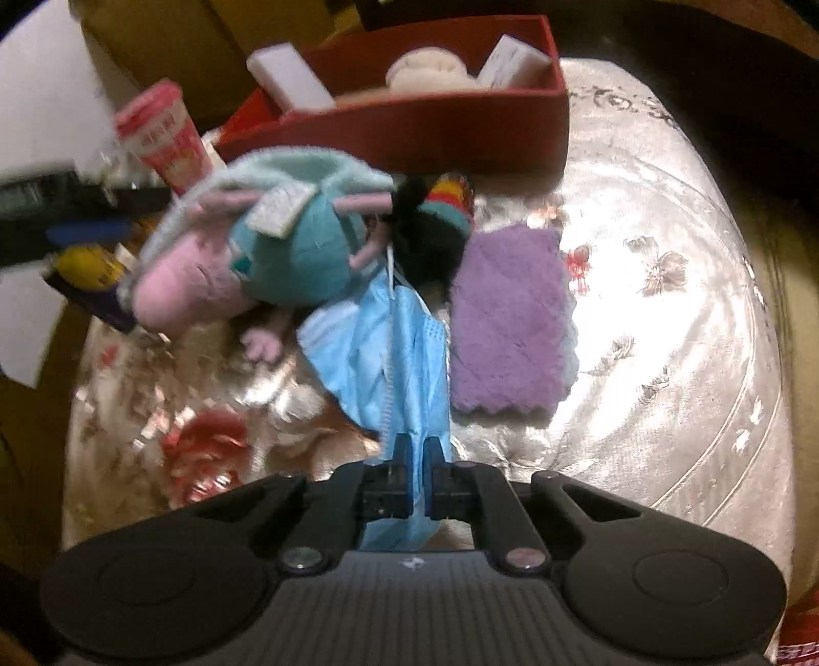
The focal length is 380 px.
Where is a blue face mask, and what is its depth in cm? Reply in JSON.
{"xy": [376, 348], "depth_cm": 19.8}
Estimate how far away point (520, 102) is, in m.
0.190
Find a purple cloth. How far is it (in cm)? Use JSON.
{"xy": [513, 357], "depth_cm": 18.2}
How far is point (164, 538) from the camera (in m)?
0.052
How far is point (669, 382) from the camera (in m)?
0.173
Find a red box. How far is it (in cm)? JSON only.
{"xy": [487, 130], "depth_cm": 21.8}
